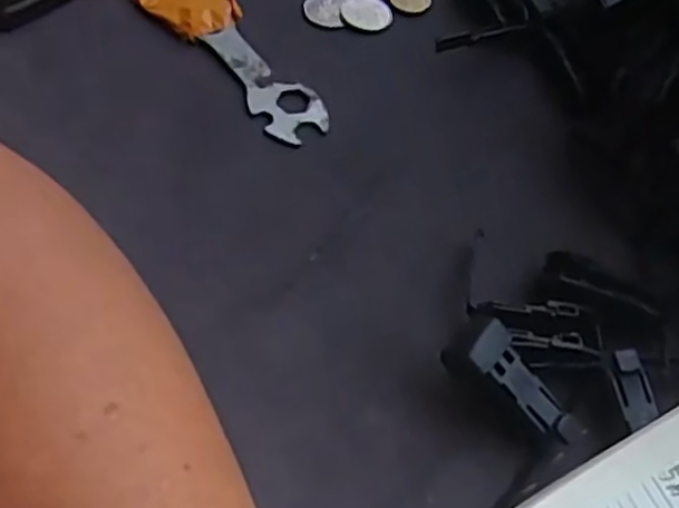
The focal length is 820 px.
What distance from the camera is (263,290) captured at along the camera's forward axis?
0.302m

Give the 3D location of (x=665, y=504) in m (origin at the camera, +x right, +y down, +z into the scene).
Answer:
(0.097, 0.075, 0.239)

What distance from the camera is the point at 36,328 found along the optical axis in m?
0.212

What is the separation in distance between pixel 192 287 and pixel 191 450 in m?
0.102

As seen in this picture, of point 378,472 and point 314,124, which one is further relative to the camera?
point 314,124

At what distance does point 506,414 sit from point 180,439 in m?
0.123

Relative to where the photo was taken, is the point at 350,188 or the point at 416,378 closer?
the point at 416,378

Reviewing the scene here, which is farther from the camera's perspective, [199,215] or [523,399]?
[199,215]

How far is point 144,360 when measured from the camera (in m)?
0.218

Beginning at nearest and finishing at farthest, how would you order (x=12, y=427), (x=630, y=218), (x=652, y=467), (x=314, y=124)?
(x=12, y=427), (x=652, y=467), (x=630, y=218), (x=314, y=124)

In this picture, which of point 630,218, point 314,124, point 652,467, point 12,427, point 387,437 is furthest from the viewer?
point 314,124

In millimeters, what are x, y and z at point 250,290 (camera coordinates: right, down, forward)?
(-32, 13, 302)

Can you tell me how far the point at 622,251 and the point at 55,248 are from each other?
198 millimetres

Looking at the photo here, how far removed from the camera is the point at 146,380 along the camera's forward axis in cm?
21.4

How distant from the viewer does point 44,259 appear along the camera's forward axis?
0.741ft

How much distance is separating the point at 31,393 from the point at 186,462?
1.58 inches

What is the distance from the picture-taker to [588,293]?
0.947ft

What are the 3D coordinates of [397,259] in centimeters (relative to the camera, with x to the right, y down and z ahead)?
(2.3, 0.2, 31.5)

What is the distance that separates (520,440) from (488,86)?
0.162 metres

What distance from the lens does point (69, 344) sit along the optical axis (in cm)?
21.2

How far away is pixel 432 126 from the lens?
345mm

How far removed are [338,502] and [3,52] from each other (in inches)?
9.47

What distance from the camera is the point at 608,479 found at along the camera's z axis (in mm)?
241
